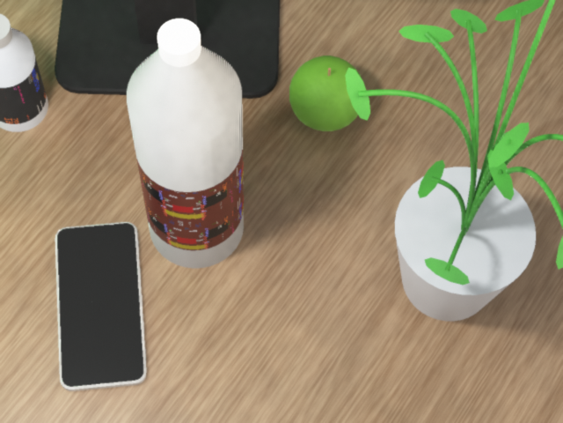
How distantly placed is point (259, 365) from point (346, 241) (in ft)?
0.474

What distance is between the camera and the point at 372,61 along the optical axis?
48.48 inches

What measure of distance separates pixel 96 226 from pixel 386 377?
0.980 feet

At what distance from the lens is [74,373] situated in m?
1.075

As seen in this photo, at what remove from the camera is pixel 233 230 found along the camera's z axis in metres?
1.098

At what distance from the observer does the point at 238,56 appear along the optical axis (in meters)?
1.218

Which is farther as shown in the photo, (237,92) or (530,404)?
(530,404)

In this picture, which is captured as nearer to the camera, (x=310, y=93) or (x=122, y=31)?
(x=310, y=93)

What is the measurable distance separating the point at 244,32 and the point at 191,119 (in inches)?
13.51

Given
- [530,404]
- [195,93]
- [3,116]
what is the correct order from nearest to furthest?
[195,93], [530,404], [3,116]

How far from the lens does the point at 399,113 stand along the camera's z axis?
1.206 m

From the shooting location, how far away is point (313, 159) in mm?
1181

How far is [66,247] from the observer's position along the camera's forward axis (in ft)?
3.697

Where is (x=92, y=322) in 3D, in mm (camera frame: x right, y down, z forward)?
(-168, 99, 1095)

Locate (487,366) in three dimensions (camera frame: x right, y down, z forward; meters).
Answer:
(0.183, 0.137, 1.095)

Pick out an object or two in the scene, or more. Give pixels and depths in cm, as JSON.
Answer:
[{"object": "phone", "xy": [99, 307], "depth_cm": 110.2}]

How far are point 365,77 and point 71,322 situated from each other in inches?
14.85

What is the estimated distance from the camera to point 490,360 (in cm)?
109.7
